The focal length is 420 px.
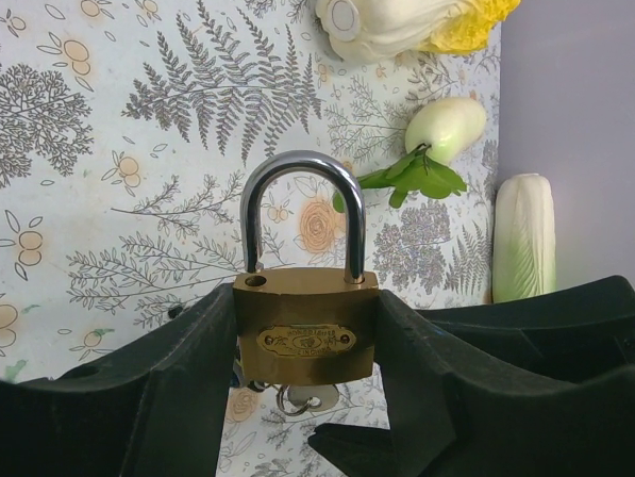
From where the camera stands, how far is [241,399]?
285 mm

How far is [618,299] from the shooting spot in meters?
0.164

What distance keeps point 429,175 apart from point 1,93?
0.267 m

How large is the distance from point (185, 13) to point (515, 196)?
468mm

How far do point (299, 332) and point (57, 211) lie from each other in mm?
145

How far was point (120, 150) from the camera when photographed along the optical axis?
22.2cm

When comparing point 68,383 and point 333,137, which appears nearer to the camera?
point 68,383

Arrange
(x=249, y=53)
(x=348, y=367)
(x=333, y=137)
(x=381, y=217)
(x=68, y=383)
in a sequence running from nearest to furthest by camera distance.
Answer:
(x=68, y=383)
(x=348, y=367)
(x=249, y=53)
(x=333, y=137)
(x=381, y=217)

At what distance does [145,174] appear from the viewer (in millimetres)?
231

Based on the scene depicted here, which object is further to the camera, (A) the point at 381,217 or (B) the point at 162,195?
(A) the point at 381,217

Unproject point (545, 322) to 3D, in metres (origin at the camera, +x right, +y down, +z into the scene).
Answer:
(0.092, 0.034, 0.167)

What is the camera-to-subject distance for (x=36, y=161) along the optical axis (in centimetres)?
19.3

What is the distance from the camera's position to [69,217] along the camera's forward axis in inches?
8.03

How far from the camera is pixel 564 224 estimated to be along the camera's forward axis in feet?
1.891

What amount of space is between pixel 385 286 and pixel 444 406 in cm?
33.5

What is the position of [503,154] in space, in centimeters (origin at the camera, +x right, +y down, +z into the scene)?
(27.4, -12.3, 61.8)

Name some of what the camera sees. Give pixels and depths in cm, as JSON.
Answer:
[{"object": "brass padlock", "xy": [305, 327], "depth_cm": 13.4}]

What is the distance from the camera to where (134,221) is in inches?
8.97
